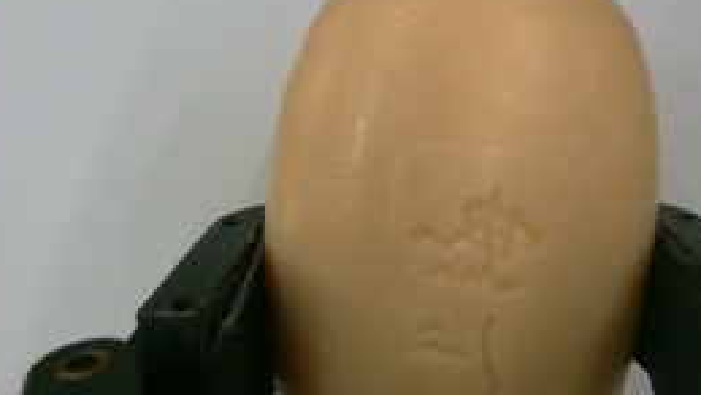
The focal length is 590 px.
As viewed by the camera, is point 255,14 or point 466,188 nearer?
point 466,188

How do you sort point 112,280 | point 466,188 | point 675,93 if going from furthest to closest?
point 112,280 → point 675,93 → point 466,188

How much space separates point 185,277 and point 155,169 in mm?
189

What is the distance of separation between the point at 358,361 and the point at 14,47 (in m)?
0.283

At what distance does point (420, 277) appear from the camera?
0.247 ft

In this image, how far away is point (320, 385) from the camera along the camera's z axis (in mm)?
83

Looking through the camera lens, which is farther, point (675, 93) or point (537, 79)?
point (675, 93)

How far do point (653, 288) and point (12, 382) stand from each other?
24.9 cm

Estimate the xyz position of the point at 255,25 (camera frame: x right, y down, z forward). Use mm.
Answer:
(-41, -76, 264)

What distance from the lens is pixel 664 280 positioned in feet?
0.269

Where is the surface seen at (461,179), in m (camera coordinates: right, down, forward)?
(0.014, -0.002, 0.073)

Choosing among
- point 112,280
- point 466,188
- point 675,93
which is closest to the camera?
point 466,188

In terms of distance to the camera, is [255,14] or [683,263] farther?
[255,14]

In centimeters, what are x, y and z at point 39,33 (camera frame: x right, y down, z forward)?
(-14.6, -7.8, 29.2)

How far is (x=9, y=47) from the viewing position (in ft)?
0.965

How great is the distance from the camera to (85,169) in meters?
0.265

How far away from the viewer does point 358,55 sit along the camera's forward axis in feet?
0.253

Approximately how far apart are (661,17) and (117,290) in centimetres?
24.3

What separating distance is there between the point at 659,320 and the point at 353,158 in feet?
0.169

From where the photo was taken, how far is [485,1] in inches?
2.99

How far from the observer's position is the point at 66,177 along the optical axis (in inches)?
10.49

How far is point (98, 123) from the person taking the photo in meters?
0.270

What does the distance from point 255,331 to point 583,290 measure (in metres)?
0.046
